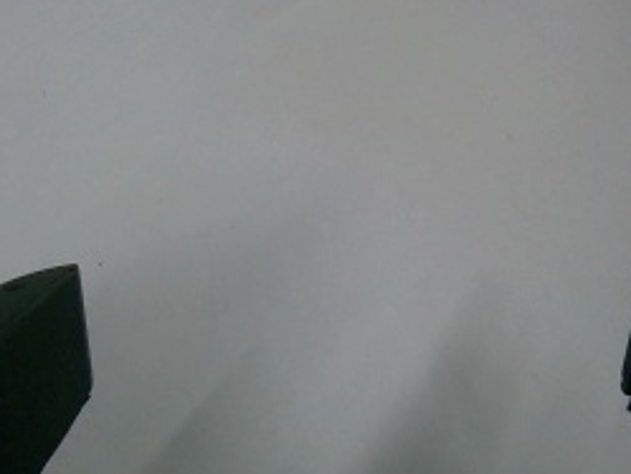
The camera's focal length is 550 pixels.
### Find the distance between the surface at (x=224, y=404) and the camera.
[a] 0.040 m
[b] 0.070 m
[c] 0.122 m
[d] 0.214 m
[c] 0.122 m

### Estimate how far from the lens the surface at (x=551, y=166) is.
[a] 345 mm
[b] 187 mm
[b] 187 mm

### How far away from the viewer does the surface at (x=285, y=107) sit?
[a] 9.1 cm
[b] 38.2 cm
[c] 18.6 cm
[c] 18.6 cm

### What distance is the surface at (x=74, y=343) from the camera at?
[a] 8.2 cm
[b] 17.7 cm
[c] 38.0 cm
[a] 8.2 cm

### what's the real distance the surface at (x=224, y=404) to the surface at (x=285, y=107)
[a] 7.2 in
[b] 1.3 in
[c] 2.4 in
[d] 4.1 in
[d] 4.1 in

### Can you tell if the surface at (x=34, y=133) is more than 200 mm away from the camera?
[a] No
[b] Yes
[a] No

